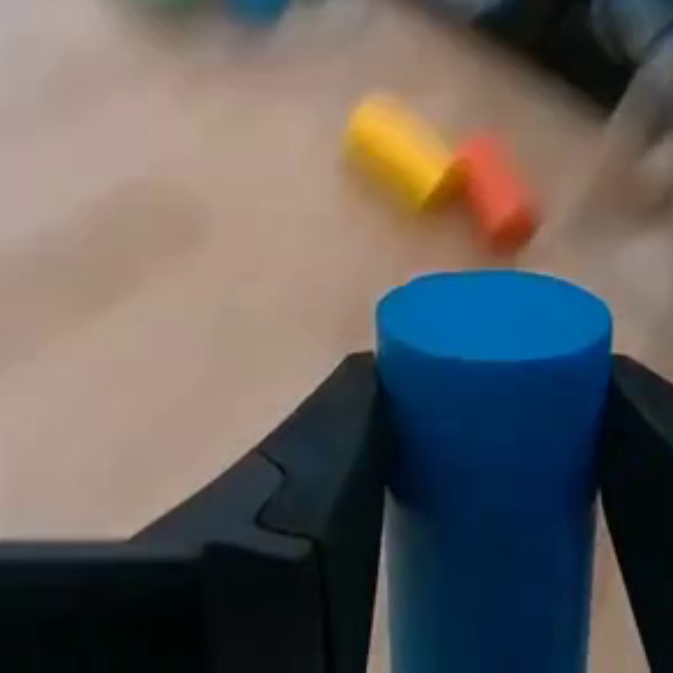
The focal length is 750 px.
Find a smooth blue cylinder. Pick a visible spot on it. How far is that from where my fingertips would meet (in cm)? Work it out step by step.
Where the fingertips would meet: pixel (481, 395), depth ≈ 11.0 cm
Smooth blue cylinder: pixel (494, 335), depth ≈ 9.0 cm
Forward = object depth - fingertip depth = 9.0 - 11.0 = -2.0 cm
Right of the fingertips ≈ 0.0 cm
Down from the fingertips ≈ -1.1 cm
Distance = √(forward² + right² + down²) = √((-2.0)² + 0.0² + (-1.1)²) = 2.3 cm
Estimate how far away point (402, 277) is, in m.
0.353
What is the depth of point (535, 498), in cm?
9.0
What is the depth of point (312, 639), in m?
0.060
